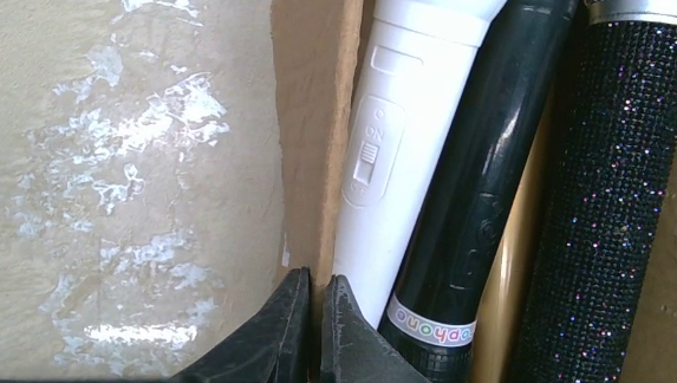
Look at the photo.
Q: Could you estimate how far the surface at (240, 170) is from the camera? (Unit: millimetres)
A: The depth is 271 mm.
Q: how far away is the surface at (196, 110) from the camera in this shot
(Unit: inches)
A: About 10.4 in.
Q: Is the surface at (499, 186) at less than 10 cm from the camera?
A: no
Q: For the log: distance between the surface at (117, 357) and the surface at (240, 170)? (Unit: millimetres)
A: Somewhere around 116 mm.
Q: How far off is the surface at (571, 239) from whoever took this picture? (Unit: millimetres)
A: 175 mm.
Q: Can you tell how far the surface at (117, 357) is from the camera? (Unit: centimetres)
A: About 26.5 cm.
